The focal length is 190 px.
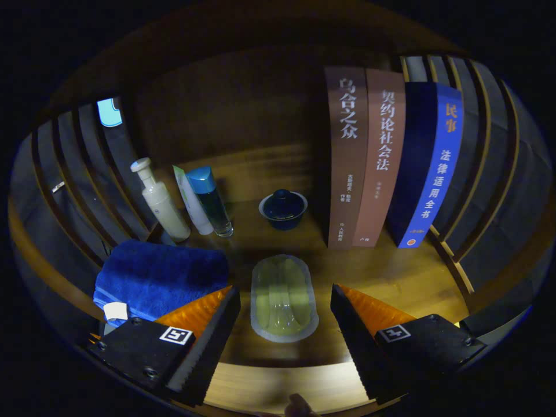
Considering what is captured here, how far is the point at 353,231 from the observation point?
233 millimetres

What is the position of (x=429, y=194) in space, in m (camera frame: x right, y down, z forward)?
(0.177, -0.021, 0.171)

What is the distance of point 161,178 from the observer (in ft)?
1.214

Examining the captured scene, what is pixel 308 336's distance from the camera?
16.2cm

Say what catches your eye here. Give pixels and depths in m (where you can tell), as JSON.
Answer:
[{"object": "white tube", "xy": [192, 199], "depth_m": 0.278}, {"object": "small dark blue lidded bowl", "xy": [283, 209], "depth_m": 0.281}, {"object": "wooden tabletop", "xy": [403, 278], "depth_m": 0.197}, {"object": "pale yellow-green oval pack", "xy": [283, 297], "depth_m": 0.169}, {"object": "slatted wall", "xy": [480, 150]}, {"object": "dark blue book", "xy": [429, 167], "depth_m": 0.150}]

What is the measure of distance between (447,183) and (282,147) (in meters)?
0.267

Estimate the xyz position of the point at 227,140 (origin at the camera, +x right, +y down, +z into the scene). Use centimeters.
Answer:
(-9.2, -14.1, 31.4)

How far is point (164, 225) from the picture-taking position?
289 millimetres

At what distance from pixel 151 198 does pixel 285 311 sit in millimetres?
268

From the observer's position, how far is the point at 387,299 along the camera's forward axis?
7.01 inches

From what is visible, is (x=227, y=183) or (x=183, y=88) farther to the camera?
(x=227, y=183)

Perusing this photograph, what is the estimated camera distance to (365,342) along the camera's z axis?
0.064 metres

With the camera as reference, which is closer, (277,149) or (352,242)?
(352,242)

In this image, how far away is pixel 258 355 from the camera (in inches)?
5.77

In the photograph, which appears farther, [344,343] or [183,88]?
[183,88]

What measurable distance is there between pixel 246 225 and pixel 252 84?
0.281 m

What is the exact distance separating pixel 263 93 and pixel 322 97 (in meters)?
0.097

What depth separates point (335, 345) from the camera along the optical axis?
146 millimetres
